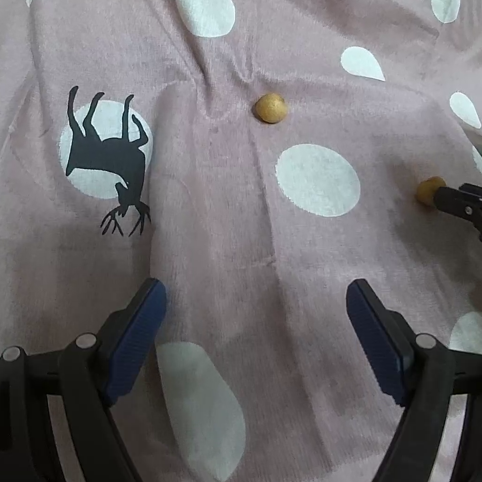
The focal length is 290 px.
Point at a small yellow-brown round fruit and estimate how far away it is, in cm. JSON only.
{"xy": [270, 108], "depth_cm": 23.1}
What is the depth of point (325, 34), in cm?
27.4
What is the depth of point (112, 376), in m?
0.06
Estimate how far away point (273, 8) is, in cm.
23.9
